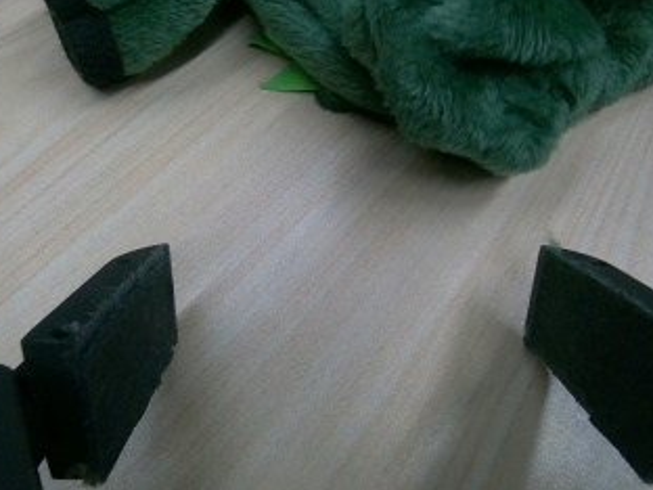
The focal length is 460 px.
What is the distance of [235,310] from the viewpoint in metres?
0.105

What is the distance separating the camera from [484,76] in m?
0.102

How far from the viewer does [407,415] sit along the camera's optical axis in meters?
0.096

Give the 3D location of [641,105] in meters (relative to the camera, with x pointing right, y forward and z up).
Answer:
(0.096, 0.140, 0.042)

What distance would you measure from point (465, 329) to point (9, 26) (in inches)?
6.87

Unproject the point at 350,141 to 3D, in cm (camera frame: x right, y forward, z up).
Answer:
(0.7, 13.0, 3.0)

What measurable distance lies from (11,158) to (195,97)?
54 millimetres

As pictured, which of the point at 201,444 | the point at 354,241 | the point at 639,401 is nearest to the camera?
the point at 639,401

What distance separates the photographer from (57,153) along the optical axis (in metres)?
0.125

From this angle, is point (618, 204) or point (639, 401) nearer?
point (639, 401)

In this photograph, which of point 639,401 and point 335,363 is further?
point 335,363

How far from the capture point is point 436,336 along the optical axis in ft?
0.342

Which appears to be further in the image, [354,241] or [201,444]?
[354,241]

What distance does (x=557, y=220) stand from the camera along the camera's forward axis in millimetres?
120

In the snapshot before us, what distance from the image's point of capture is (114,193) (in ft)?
0.392

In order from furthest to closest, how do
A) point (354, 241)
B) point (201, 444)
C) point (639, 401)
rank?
1. point (354, 241)
2. point (201, 444)
3. point (639, 401)

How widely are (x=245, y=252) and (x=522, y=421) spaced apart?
0.237 feet

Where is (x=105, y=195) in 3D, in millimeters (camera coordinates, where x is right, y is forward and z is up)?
(-59, 119, 13)

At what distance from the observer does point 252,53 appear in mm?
146

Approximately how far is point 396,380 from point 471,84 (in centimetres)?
6.7

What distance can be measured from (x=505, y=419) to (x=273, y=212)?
0.072m

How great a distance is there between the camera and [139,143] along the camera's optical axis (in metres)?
0.128

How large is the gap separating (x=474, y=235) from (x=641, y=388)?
5.7cm
